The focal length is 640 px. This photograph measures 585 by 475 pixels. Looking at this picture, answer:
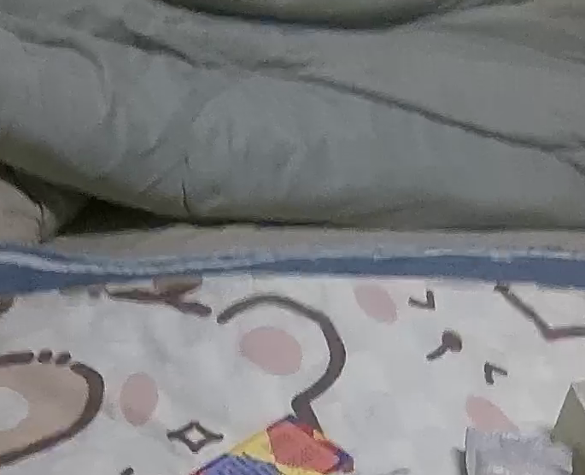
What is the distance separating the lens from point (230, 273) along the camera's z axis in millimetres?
538

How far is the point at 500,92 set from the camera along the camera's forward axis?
0.799 meters

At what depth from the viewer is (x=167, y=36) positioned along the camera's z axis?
0.772 metres

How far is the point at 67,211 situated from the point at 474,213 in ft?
1.533

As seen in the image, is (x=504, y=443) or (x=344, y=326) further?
(x=344, y=326)

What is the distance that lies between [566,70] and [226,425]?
76.2 centimetres

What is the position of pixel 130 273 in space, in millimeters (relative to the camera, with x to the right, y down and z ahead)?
(-142, 29, 551)

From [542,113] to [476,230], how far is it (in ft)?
0.652

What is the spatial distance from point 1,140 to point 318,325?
36.3cm

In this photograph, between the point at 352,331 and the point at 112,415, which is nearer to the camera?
the point at 112,415

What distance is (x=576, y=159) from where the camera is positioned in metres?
0.786

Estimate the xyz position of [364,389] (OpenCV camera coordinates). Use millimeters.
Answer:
(53, 110, 453)

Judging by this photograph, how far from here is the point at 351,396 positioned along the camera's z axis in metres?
0.446

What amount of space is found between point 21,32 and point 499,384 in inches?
24.57

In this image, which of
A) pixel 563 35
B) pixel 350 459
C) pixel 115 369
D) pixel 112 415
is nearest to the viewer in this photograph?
pixel 350 459

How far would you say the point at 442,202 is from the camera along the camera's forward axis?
73.1cm

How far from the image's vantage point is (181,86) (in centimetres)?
71.3

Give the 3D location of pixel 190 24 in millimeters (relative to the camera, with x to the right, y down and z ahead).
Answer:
(-128, -291, 812)

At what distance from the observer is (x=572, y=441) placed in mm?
404

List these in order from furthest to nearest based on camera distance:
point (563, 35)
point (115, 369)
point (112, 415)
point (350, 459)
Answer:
point (563, 35)
point (115, 369)
point (112, 415)
point (350, 459)

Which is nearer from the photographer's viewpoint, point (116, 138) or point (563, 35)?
point (116, 138)

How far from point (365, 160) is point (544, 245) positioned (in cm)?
23.7

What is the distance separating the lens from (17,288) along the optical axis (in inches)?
20.55
